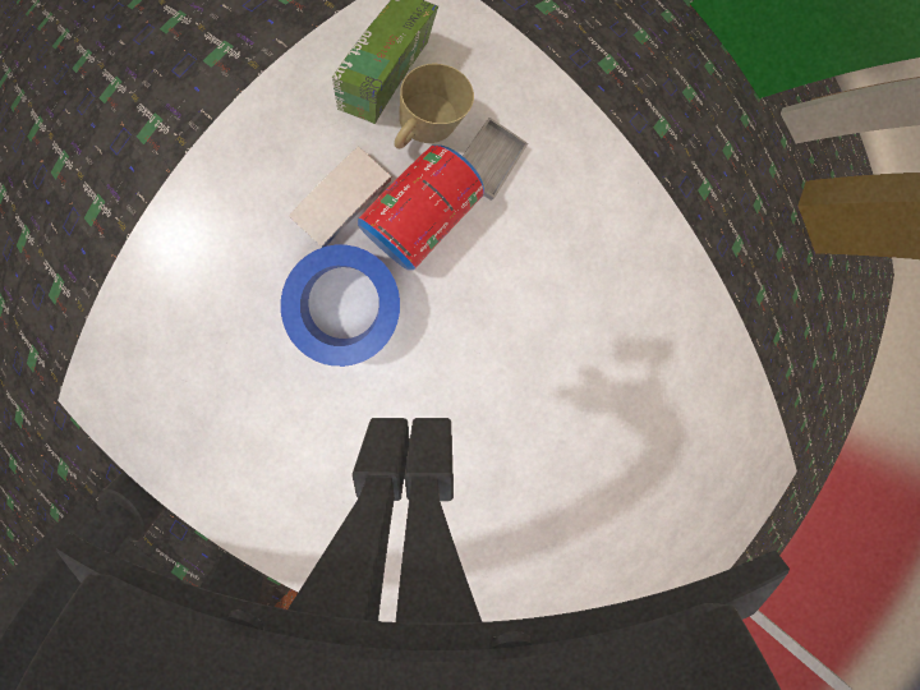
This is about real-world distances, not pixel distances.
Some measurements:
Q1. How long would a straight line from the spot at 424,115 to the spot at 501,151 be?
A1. 3.8in

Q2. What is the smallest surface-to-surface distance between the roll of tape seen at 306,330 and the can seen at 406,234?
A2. 0.4in

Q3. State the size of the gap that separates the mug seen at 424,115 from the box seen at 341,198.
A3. 1.0in

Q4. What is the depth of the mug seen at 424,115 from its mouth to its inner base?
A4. 2.4in

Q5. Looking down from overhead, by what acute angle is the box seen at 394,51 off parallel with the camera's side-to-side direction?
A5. 65 degrees

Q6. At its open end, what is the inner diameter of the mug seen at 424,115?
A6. 2.8in

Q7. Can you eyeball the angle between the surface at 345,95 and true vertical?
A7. 0 degrees

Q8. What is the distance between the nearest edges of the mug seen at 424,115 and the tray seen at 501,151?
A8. 0.9in

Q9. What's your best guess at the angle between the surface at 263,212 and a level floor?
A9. 0 degrees

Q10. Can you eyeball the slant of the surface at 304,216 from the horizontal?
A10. 0 degrees

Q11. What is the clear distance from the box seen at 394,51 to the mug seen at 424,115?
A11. 0.5in

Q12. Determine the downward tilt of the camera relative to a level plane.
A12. 73 degrees

